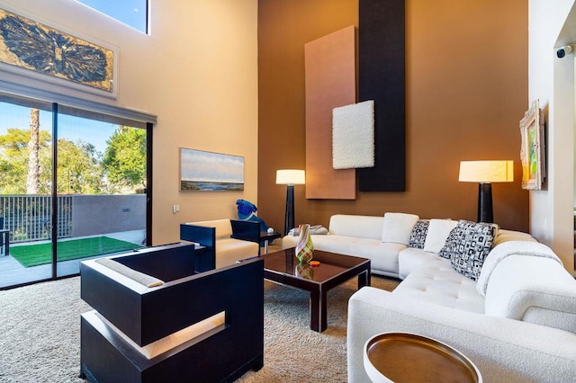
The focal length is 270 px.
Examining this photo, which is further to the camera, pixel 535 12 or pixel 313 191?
pixel 313 191

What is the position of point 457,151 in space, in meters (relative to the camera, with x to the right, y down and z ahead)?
(2.35, -0.55, 3.76)

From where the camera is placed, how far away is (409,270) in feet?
9.96

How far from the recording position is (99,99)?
3.61 metres

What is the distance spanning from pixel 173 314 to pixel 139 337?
148 mm

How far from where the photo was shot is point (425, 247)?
3.32 metres

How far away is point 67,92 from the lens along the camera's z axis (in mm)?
3352

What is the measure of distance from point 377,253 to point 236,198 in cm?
311

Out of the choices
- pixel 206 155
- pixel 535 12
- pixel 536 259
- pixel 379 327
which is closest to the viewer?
pixel 379 327

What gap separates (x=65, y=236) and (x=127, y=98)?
202cm

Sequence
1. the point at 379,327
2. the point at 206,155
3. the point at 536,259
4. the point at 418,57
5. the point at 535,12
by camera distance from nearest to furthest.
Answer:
the point at 379,327, the point at 536,259, the point at 535,12, the point at 418,57, the point at 206,155

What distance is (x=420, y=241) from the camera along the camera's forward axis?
3.46 m

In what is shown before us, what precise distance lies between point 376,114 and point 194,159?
3136mm

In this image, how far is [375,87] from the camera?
438 centimetres

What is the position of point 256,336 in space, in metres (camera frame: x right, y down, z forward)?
(-0.19, 0.88, 1.66)

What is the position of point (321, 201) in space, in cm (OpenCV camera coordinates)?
(63, 19, 507)

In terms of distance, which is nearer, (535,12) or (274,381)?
(274,381)

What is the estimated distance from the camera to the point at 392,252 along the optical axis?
3318 millimetres

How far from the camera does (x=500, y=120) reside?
11.4ft

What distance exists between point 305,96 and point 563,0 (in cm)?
374

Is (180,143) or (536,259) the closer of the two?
(536,259)

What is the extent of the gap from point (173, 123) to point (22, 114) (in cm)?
177

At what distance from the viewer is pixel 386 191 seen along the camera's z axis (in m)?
4.33
